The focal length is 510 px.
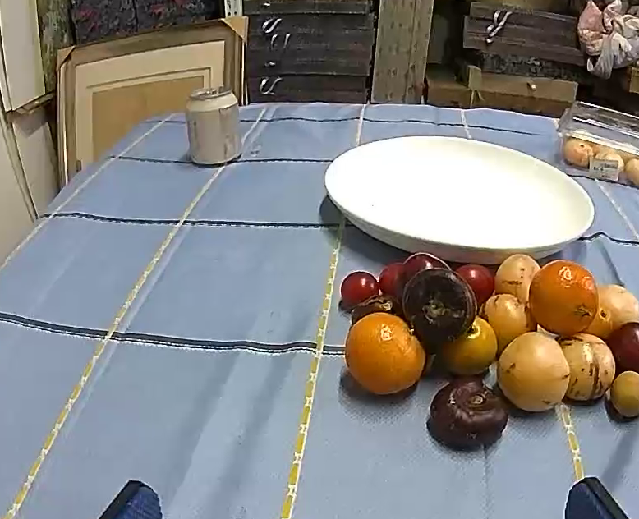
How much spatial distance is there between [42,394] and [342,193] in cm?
31.1

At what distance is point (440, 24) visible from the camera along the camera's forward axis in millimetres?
1492

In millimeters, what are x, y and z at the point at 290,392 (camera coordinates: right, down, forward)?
(-18, 81, 299)

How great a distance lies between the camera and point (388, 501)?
23.4cm

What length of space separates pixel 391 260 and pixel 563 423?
0.638 feet

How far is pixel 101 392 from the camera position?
0.999ft

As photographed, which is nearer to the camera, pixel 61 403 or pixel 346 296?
pixel 61 403

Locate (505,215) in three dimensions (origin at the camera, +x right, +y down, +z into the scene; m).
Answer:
(0.179, -0.047, 0.469)

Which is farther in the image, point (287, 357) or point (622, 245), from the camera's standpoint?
point (622, 245)

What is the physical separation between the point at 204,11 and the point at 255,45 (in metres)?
0.22

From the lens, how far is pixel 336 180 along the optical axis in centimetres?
48.5

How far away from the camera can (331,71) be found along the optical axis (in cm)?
151.2

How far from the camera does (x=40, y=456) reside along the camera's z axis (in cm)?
26.0

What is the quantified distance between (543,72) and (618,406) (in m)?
1.39

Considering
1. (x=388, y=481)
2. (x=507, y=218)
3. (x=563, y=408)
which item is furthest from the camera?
(x=507, y=218)

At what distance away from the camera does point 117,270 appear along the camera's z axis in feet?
1.37

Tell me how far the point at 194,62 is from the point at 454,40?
0.81 metres

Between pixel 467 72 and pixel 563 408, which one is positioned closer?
pixel 563 408

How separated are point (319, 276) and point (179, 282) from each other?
11.3 centimetres

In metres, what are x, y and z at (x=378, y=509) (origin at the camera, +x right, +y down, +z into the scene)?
(0.028, 0.125, 0.230)

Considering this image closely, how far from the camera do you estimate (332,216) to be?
48.2 cm

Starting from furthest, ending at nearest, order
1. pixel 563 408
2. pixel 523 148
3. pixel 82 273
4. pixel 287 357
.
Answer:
1. pixel 523 148
2. pixel 82 273
3. pixel 287 357
4. pixel 563 408

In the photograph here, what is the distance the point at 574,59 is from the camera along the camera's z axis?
1.33m
